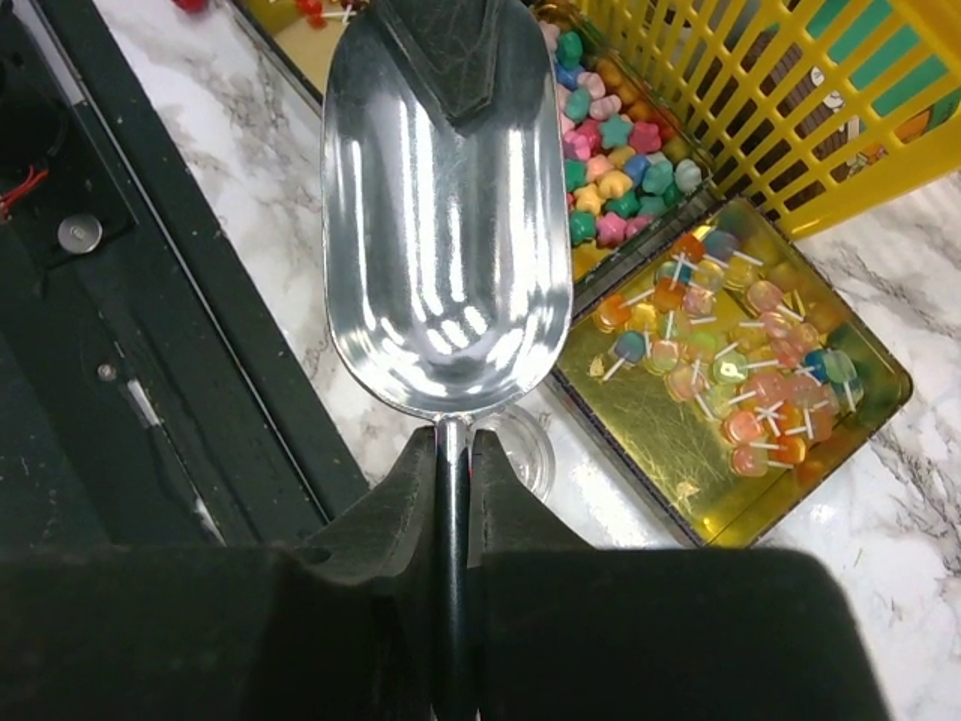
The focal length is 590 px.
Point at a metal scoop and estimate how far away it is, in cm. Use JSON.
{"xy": [448, 247], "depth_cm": 13.7}
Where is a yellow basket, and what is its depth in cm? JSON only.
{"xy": [698, 53], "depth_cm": 34.1}
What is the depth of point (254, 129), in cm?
43.4
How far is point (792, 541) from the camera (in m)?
0.396
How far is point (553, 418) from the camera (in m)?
0.405
